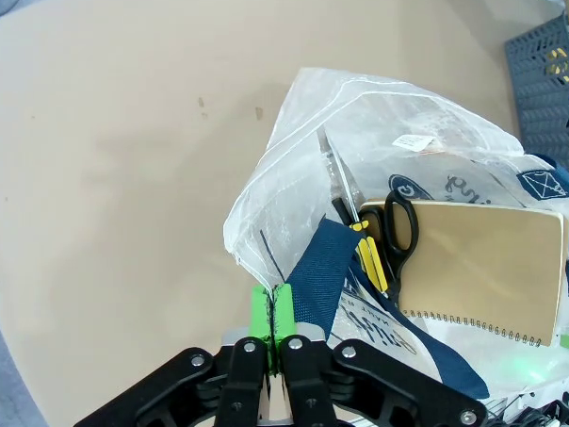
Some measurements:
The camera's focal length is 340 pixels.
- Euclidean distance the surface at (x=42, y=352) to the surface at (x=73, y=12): 0.40 metres.
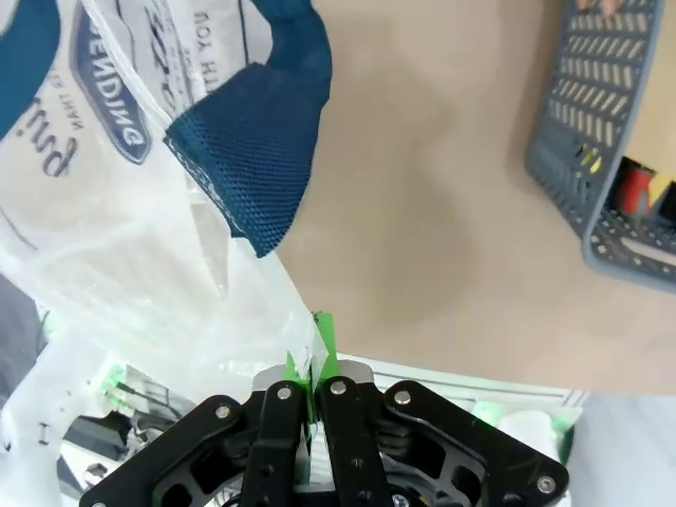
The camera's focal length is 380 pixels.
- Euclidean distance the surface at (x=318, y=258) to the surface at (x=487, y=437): 0.28 metres.
